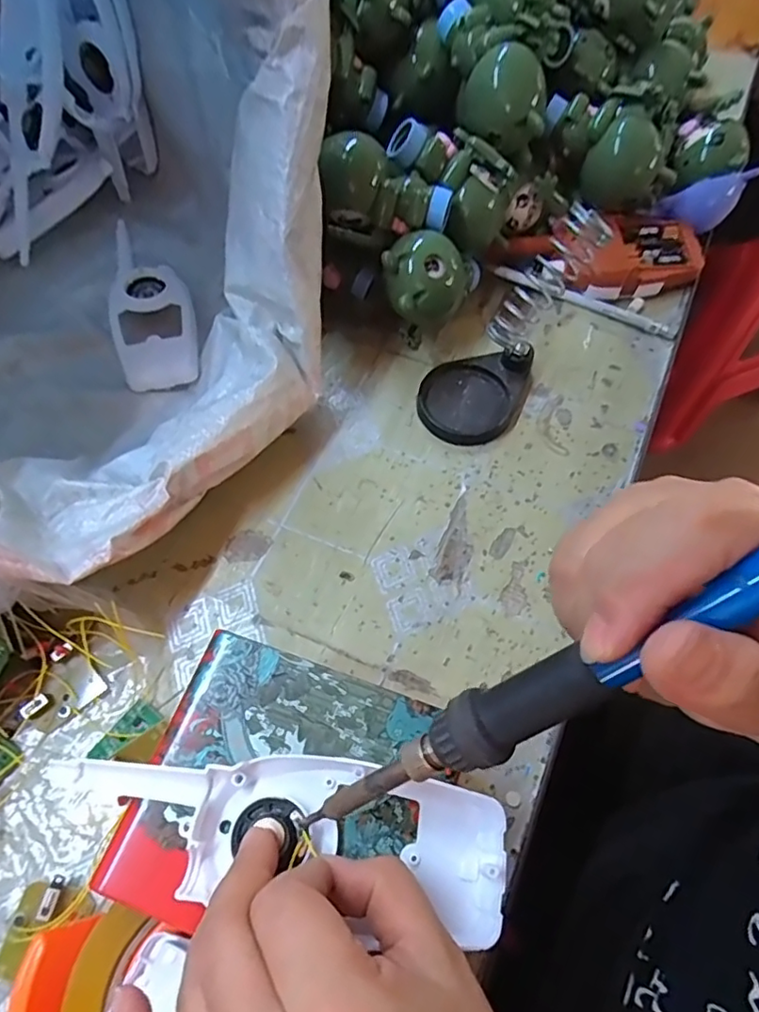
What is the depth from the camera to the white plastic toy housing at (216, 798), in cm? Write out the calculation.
Opposite edges: (48, 778), (503, 807)
Actual size across the line of sight ≈ 16.8 cm
Size in pixels = sqrt((503 - 48)^2 + (807 - 778)^2) = 456 px
Focal length ≈ 580 px
Distance from the camera = focal length * actual size / size in pixels = 580 * 16.8 / 456 = 21.4 cm
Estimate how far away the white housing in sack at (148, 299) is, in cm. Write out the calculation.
Opposite edges: (121, 219), (143, 392)
Actual size across the line of sight ≈ 12.9 cm
Size in pixels = sqrt((143 - 121)^2 + (392 - 219)^2) = 174 px
Distance from the camera = focal length * actual size / size in pixels = 580 * 12.9 / 174 = 43.0 cm
